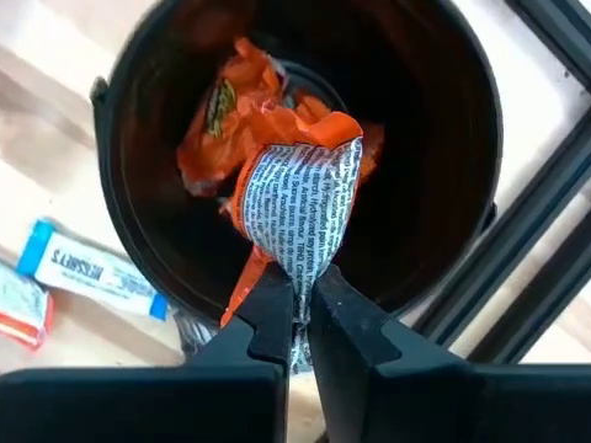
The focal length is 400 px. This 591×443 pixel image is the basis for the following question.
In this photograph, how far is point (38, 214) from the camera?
23.4cm

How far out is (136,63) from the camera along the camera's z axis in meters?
0.129

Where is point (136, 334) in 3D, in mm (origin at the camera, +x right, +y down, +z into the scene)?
(-106, 75, 261)

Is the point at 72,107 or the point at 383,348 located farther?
the point at 72,107

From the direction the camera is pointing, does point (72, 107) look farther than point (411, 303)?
Yes

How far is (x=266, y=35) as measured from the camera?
22.5 centimetres

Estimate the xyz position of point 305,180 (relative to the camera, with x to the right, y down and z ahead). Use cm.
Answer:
(0.2, -1.0, 10.1)

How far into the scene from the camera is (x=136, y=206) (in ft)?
0.493

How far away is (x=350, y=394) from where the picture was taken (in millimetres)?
70

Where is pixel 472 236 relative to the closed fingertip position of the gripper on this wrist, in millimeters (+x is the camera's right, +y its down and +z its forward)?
(66, -12, 52)

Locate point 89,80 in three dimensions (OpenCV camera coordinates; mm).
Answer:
(-121, -82, 225)

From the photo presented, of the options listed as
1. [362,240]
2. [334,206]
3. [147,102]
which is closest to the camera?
[334,206]

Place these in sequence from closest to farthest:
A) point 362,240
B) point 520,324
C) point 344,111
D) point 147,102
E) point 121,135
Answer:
point 121,135 → point 147,102 → point 362,240 → point 344,111 → point 520,324

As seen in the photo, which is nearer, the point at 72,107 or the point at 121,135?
the point at 121,135

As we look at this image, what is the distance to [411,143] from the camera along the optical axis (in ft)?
0.666

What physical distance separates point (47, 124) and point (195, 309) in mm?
159

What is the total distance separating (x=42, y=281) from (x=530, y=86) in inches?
13.33

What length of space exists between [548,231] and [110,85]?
30.8 centimetres

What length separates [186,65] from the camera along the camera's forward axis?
18.5cm

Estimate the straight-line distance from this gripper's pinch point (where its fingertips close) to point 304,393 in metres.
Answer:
0.214

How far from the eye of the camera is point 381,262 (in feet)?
0.639

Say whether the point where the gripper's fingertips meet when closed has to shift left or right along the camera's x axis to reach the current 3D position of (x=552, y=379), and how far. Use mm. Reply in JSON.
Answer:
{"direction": "right", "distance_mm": 19}

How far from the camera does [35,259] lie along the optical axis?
8.95 inches

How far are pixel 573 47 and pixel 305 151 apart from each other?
0.253 meters

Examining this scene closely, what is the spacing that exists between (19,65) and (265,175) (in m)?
0.202

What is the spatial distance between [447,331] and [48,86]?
301 mm

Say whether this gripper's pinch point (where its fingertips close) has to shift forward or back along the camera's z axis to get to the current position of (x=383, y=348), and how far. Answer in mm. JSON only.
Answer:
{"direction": "back", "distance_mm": 45}
